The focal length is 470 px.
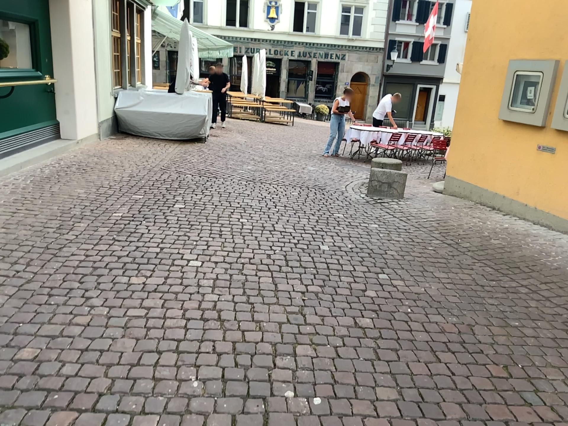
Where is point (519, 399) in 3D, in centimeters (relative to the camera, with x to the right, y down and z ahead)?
(112, 87, 221)

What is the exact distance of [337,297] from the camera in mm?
3127

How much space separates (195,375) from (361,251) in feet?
7.47

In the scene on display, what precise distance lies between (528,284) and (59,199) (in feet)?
14.4

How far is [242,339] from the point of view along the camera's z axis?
2.51 meters

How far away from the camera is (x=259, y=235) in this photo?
430 centimetres

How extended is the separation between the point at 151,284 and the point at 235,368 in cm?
108

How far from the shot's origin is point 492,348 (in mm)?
2645

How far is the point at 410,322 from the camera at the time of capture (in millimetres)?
2871

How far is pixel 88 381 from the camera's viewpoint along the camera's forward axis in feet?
6.86

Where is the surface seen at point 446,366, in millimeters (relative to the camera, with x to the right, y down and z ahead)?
(855, 785, 2424)

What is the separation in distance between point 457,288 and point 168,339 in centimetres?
213

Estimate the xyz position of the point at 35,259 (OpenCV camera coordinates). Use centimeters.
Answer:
(-173, 33, 334)

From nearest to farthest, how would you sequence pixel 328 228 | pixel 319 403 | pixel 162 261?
pixel 319 403, pixel 162 261, pixel 328 228

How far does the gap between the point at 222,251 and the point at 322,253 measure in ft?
2.75

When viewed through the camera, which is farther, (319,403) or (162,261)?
(162,261)

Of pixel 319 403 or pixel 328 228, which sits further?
pixel 328 228

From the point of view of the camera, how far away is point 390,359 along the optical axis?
2445 mm

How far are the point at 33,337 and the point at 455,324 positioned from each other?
238 cm

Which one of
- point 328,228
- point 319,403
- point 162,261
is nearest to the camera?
point 319,403

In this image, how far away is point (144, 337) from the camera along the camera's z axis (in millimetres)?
2457

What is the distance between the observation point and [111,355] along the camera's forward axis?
229 centimetres
